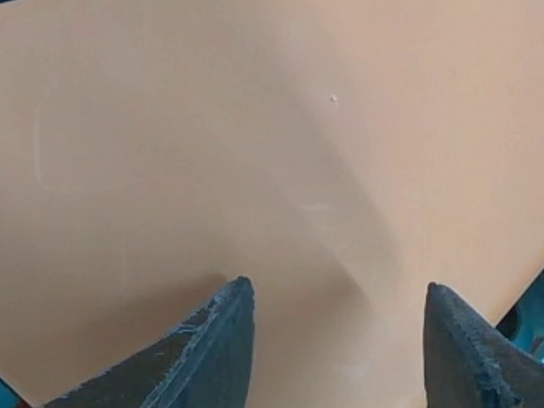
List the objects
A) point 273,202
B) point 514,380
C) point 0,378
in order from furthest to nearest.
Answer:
point 273,202 → point 0,378 → point 514,380

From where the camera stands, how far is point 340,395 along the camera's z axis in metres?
0.163

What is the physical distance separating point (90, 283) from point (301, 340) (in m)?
0.047

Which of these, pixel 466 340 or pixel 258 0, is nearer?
pixel 466 340

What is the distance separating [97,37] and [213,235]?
1.75 inches

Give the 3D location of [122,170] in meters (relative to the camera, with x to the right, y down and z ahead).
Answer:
(-0.028, -0.006, 0.142)

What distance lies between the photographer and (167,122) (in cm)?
14.5

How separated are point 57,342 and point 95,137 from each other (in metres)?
0.039

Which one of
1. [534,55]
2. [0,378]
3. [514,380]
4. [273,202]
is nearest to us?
[514,380]

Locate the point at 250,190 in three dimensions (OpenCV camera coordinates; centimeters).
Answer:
(-0.4, -0.3, 15.2)

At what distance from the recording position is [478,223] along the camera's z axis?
0.579ft

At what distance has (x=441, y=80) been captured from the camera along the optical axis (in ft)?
0.557

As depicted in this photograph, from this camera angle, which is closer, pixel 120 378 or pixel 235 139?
pixel 120 378

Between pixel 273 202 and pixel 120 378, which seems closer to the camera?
pixel 120 378

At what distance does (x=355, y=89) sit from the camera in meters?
0.160

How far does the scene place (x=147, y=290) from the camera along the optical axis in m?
0.144

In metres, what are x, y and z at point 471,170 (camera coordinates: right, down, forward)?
(0.050, -0.008, 0.175)

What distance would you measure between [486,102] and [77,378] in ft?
0.372

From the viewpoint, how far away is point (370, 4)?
0.527ft

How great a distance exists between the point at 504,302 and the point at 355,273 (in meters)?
0.047

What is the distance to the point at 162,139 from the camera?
14.4cm

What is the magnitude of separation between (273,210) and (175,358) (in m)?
0.059

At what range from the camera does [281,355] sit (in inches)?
6.18
